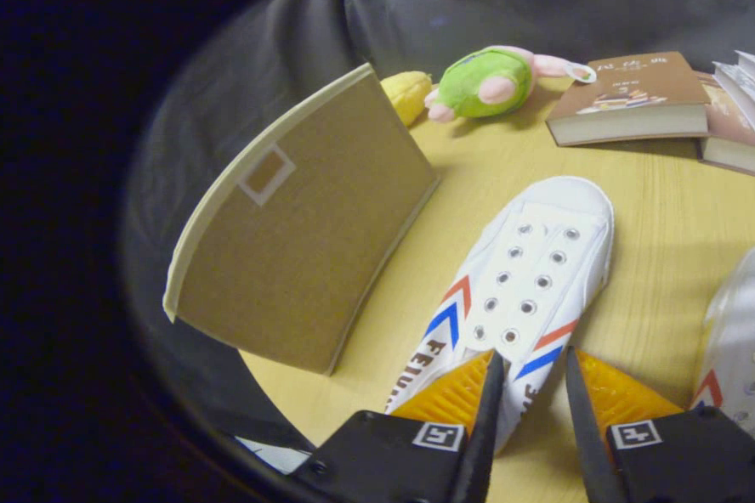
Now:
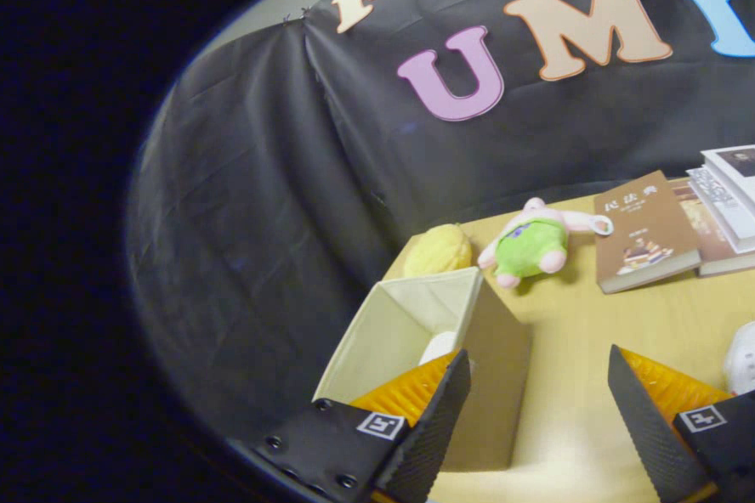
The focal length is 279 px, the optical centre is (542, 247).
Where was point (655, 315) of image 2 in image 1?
[618, 184]
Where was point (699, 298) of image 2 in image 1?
[694, 185]
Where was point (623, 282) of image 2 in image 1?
[584, 129]
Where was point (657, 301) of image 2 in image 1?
[628, 168]
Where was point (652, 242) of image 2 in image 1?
[639, 90]
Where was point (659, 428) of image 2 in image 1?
on the gripper
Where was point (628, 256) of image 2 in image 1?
[601, 99]
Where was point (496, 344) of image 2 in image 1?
[357, 166]
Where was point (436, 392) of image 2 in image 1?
on the gripper
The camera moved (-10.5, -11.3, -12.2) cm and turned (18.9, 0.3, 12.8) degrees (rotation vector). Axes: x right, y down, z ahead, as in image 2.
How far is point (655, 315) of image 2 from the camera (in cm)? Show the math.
Match in image 1: (618, 184)
Lens distortion: too large to triangulate
Depth ≈ 37.8 cm
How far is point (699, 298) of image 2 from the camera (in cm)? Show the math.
Match in image 1: (694, 185)
Lens distortion: too large to triangulate
Depth ≈ 36.7 cm
